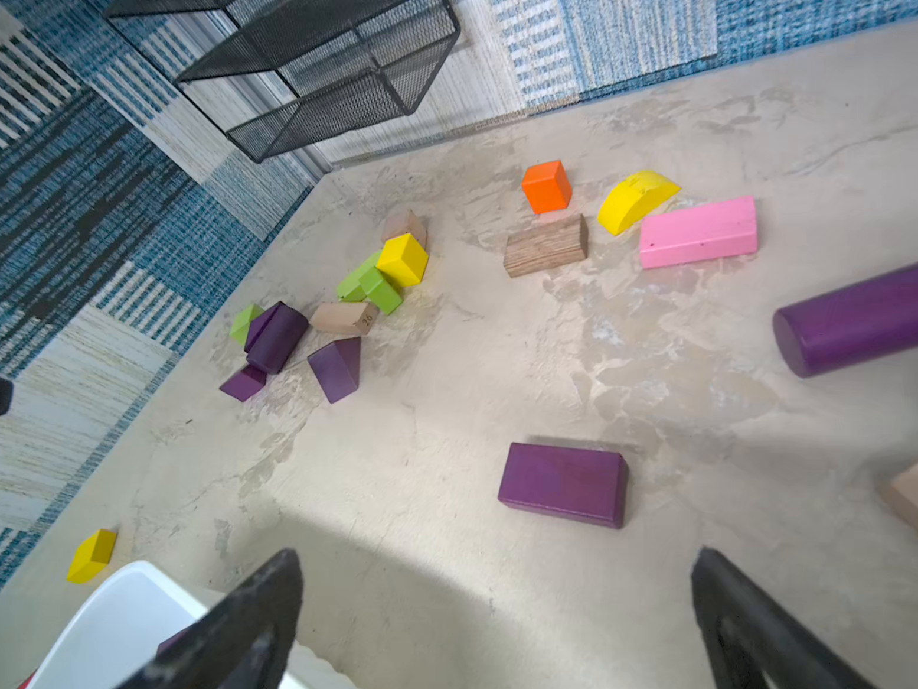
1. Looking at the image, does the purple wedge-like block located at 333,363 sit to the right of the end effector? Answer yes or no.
no
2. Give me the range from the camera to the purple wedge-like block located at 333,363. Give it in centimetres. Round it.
32 centimeters
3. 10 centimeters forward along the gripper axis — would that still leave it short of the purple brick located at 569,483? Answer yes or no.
no
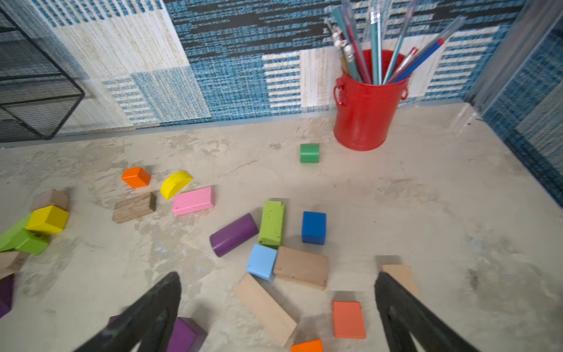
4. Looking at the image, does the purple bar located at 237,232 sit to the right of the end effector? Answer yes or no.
no
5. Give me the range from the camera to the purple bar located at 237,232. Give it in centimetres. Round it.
26 centimeters
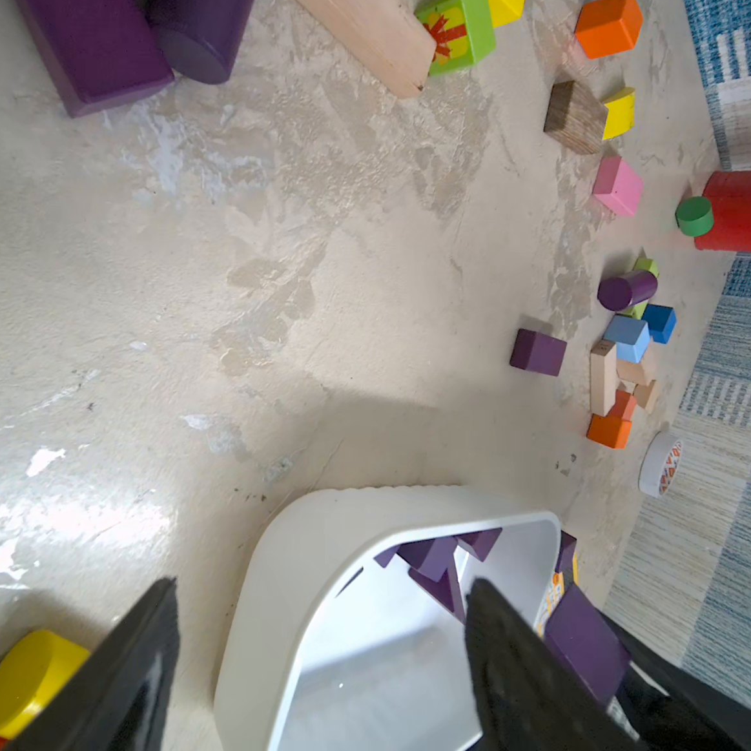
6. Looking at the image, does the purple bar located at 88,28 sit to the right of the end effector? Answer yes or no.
no
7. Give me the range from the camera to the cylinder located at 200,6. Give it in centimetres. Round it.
13 centimeters
